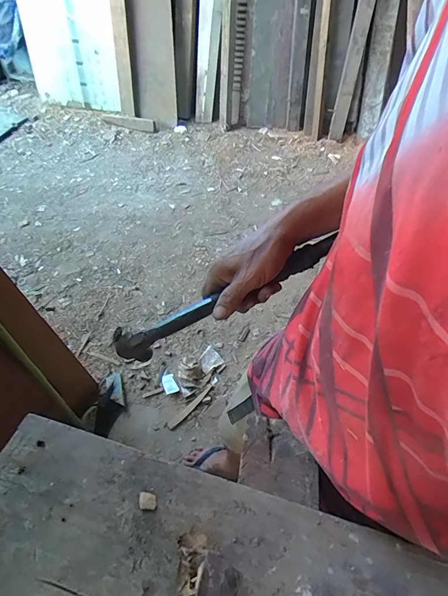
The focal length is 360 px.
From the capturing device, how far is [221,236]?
1776mm

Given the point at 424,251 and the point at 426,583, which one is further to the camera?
the point at 426,583

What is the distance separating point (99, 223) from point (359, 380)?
1.816 metres

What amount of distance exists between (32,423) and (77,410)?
895 millimetres

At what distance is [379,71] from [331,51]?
0.330 m

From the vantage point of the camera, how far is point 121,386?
4.325 ft

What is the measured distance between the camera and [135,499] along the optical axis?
34.3 centimetres

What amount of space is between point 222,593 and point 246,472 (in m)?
0.118

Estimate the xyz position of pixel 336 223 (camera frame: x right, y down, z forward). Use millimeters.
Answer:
(141, -93, 445)

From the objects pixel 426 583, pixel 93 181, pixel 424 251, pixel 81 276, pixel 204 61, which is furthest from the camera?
pixel 204 61

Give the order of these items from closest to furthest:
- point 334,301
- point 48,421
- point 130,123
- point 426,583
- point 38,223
1. point 334,301
2. point 426,583
3. point 48,421
4. point 38,223
5. point 130,123

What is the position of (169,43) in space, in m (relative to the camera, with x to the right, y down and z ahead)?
(-0.370, -1.730, 2.411)

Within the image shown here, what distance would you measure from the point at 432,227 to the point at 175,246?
63.74 inches

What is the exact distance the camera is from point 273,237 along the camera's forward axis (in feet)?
1.372

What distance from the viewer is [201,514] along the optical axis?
0.337 metres

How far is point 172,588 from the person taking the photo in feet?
0.992

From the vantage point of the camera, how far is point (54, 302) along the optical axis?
5.074 ft

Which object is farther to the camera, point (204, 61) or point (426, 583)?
point (204, 61)

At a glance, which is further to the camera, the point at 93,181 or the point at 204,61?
the point at 204,61

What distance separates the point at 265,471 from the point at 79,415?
962 millimetres

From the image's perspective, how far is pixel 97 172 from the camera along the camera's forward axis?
7.132 feet

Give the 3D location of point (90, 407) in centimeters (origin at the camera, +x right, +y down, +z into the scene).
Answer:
(-45.5, 37.6, 121.6)

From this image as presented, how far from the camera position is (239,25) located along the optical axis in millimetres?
2142
